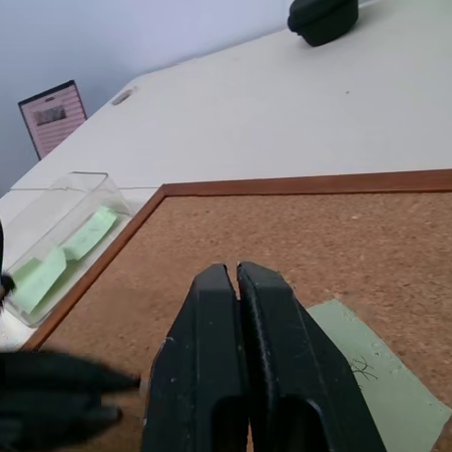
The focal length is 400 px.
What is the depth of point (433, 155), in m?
0.247
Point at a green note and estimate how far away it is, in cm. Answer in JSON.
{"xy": [91, 233], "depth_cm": 38.7}
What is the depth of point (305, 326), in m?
0.070
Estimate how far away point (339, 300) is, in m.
0.194
